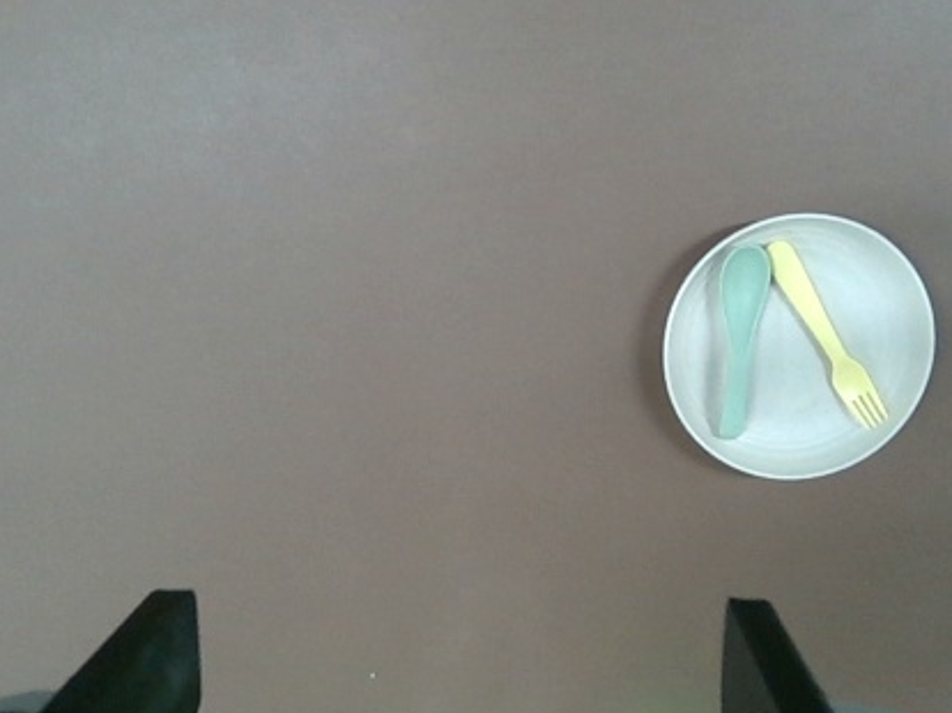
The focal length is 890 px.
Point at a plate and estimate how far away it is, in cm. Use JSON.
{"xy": [803, 435], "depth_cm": 67.9}
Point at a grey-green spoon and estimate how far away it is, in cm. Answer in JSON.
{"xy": [748, 267], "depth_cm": 64.5}
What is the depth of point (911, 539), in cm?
69.7
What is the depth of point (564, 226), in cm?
65.2
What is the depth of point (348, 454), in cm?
68.4
